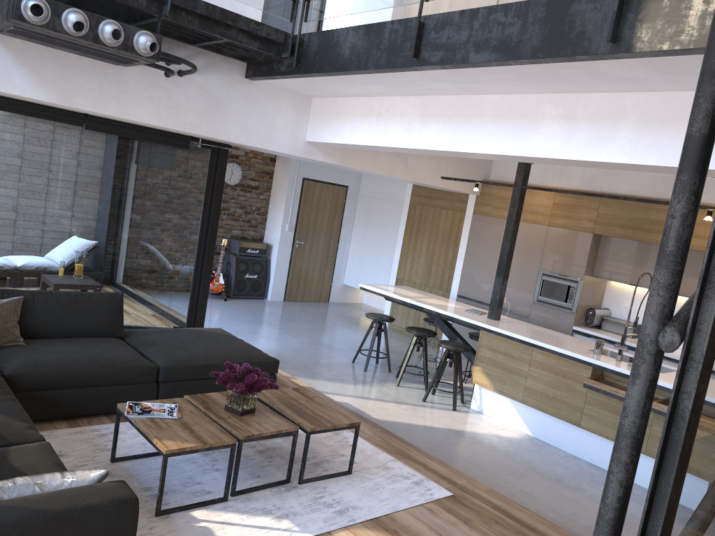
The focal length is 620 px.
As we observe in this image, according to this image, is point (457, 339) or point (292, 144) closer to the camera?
point (292, 144)

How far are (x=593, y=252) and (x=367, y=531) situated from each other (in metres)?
5.19

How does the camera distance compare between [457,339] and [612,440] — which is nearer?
[612,440]

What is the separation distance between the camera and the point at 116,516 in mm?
2087

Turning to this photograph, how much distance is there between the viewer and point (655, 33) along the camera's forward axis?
3.02m

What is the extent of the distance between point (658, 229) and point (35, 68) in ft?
20.2

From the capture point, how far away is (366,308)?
37.0 feet

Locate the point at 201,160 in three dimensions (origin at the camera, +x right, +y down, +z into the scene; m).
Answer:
(-1.62, -1.22, 6.41)

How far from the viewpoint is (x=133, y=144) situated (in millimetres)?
6122

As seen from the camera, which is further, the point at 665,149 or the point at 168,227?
the point at 168,227

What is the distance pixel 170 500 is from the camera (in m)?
3.23

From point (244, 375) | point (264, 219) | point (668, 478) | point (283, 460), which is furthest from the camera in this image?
point (264, 219)

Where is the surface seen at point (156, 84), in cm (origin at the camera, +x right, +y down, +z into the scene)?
(-174, -167, 536)

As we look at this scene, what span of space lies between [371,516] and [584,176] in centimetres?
552

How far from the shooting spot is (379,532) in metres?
3.28

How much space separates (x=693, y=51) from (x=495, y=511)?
2.73m

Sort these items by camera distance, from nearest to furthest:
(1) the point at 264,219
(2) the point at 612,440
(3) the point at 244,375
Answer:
(3) the point at 244,375 < (2) the point at 612,440 < (1) the point at 264,219

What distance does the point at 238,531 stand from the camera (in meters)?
3.06

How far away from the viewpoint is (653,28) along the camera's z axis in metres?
3.02

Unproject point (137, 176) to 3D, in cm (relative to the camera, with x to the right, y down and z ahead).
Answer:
(-220, -101, 619)

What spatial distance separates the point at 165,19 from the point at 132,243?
7.96ft

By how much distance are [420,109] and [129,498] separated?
4054 mm

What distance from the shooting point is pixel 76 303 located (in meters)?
4.57
